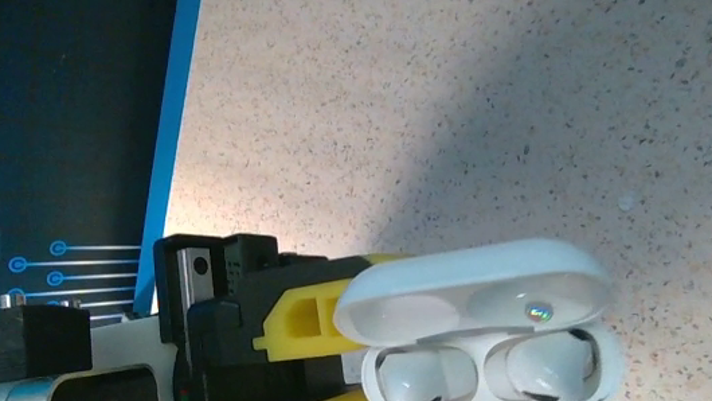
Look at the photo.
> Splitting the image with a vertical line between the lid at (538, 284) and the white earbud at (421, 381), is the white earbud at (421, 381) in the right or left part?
Left
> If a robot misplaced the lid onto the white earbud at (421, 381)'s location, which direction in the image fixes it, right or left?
Right
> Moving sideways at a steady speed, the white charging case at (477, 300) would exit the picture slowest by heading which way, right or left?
Left
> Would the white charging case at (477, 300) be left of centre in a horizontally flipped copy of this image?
Yes
